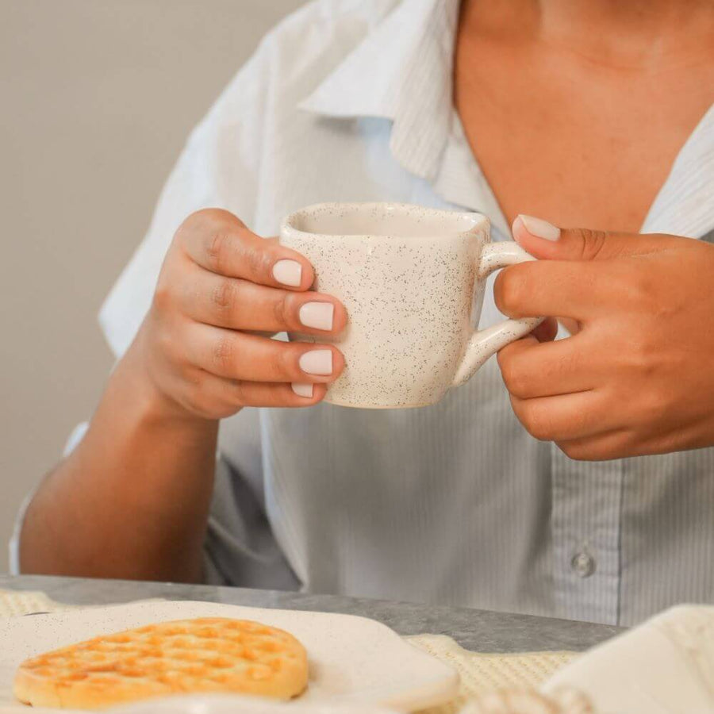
4.6 cm wide hole, the speckled ceramic mug at 404,296 pass or not
Answer in JSON.
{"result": false}
longest dimension the mug rim at 386,205
Report lengths in centimetres. Answer in JSON.
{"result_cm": 8.7}
Quick one: depth of the speckled ceramic mug at 404,296 in centimetres? Answer in JSON.
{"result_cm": 61.8}
